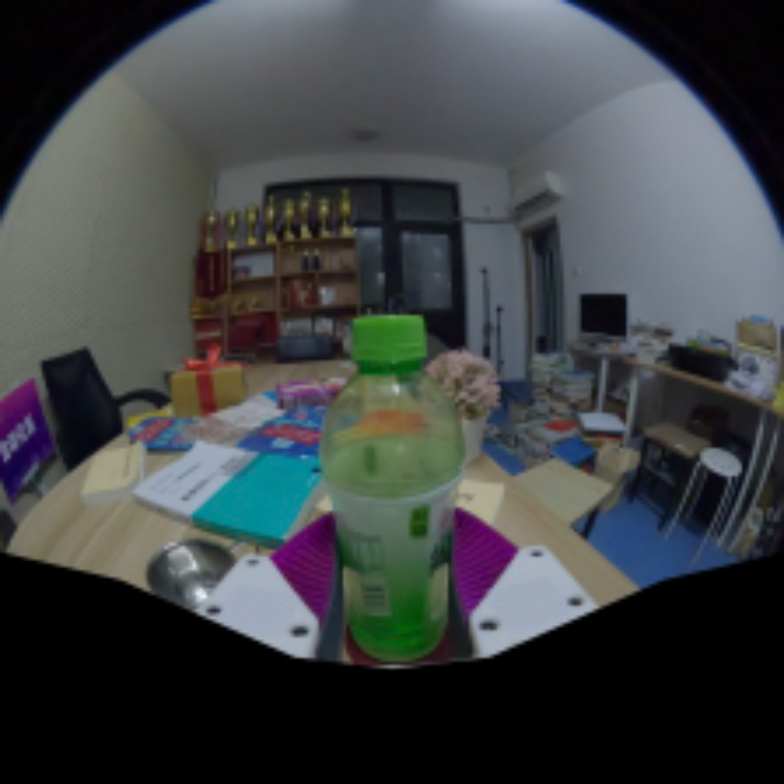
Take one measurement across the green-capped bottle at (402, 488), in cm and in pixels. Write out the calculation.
Physical size ~ 4.2 cm
Edges: (330, 488), (456, 488)
Size in pixels = 456 - 330 = 126 px
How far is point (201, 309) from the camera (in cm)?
255.2
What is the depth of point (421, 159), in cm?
281.3
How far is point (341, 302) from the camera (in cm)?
294.5
